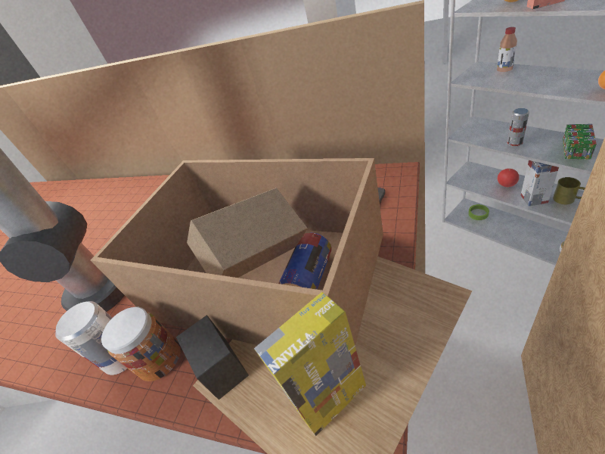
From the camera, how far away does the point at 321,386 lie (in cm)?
38.6

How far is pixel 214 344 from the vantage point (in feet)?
1.58

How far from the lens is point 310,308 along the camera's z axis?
358 millimetres

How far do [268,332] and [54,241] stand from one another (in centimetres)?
38.9

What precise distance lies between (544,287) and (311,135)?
119.6 cm

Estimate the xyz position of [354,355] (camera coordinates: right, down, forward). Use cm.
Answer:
(6.0, 14.8, 40.3)

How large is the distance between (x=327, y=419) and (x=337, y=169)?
36.2 cm

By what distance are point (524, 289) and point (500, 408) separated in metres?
0.51

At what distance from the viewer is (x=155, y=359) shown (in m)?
0.52

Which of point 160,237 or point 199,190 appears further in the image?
point 199,190

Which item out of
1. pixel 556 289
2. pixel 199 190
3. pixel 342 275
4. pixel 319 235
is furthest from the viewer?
pixel 556 289

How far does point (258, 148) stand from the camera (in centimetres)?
95.6

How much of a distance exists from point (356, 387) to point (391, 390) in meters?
0.05

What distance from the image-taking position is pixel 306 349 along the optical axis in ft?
1.09

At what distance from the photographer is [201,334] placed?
0.50m

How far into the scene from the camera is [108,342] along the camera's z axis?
19.35 inches

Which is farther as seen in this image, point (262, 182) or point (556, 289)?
point (556, 289)

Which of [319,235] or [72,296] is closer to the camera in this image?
[319,235]

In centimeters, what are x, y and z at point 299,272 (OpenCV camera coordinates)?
(-0.5, 7.2, 55.2)

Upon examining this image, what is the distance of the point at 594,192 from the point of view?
70.5 centimetres

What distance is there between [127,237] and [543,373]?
3.763 feet

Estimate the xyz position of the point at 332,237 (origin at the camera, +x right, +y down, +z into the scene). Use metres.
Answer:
(0.058, 0.020, 0.678)

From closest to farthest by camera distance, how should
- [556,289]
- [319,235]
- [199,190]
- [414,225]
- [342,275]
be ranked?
[342,275], [319,235], [414,225], [199,190], [556,289]
